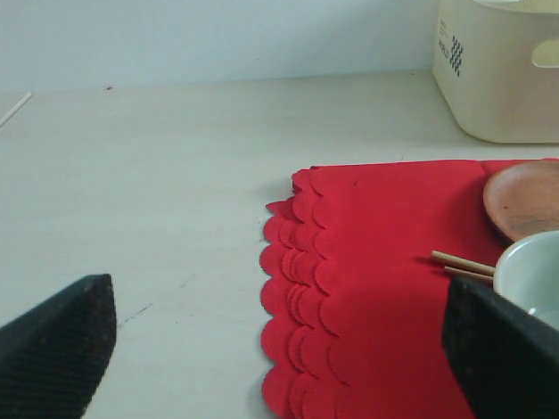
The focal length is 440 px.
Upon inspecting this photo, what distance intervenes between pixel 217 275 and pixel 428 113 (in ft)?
1.026

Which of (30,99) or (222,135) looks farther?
(30,99)

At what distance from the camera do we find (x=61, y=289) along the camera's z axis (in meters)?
0.321

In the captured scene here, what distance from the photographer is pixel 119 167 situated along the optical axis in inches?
17.45

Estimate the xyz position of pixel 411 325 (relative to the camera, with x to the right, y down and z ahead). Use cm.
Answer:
(8.1, 7.2, 27.6)

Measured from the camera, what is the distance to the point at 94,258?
1.128 feet

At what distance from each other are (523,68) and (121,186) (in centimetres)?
37.3

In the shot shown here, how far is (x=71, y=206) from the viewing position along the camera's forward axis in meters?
0.397

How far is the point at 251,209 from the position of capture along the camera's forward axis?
14.83 inches

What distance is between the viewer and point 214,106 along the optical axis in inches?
21.22

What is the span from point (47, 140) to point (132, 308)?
0.945 feet

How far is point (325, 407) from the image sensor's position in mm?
240

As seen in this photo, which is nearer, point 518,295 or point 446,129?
point 518,295

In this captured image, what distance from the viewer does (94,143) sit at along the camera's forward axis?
48.1 cm

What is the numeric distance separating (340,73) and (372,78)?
0.142ft

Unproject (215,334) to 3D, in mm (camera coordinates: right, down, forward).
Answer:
(-41, 79, 283)

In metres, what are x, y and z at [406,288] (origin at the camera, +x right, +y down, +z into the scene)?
(0.085, 0.053, 0.298)

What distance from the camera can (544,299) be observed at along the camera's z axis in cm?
27.0

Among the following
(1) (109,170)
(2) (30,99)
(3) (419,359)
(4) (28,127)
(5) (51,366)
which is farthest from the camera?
(2) (30,99)

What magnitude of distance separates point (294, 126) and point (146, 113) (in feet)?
0.610

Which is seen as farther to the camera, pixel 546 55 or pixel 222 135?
pixel 222 135

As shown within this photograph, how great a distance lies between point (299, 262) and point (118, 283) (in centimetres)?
13.2

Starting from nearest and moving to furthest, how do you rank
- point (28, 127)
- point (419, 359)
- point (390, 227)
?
point (419, 359)
point (390, 227)
point (28, 127)
